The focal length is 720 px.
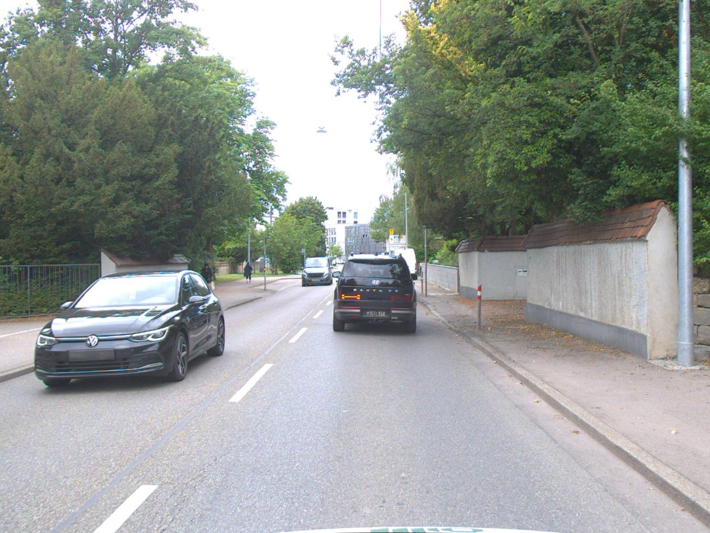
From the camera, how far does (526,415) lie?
289 inches

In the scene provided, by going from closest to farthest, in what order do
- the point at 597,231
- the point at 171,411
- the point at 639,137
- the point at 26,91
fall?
the point at 171,411 → the point at 639,137 → the point at 597,231 → the point at 26,91

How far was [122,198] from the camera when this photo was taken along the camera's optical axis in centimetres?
2462

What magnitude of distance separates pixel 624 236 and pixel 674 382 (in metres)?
3.24

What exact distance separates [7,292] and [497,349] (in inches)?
663

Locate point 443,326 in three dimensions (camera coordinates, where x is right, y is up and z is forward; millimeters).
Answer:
(2229, -1437, 17863)

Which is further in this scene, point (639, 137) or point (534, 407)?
point (639, 137)

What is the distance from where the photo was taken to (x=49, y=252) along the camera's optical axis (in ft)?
76.0

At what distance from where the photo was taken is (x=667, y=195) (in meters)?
10.4

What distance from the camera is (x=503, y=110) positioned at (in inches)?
476

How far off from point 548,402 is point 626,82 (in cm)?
650

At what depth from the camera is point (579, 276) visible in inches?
538

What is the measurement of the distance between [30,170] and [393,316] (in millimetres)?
12440

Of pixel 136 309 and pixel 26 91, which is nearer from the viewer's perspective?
pixel 136 309

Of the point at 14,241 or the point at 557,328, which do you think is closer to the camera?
the point at 557,328

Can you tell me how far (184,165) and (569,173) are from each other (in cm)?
1812

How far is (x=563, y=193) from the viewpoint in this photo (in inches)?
539

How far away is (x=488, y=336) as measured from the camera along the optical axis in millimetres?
14063

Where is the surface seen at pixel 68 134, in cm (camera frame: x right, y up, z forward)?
(-893, 391, 2275)

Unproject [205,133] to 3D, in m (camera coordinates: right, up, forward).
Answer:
(-5.62, 4.75, 27.20)

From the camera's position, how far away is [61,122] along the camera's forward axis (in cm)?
2232

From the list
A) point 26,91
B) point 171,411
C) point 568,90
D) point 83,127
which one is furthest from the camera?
point 83,127

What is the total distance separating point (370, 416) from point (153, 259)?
2206 centimetres
